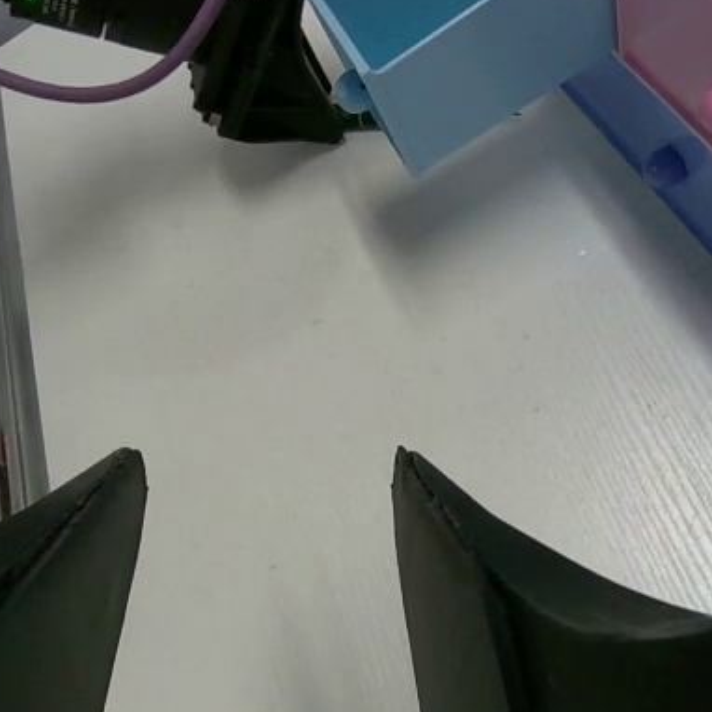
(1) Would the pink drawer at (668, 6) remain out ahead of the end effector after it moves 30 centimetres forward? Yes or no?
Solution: no
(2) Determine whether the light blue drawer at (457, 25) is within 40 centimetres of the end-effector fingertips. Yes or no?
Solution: yes
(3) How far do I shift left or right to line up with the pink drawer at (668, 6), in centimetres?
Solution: 14.0 centimetres to the right
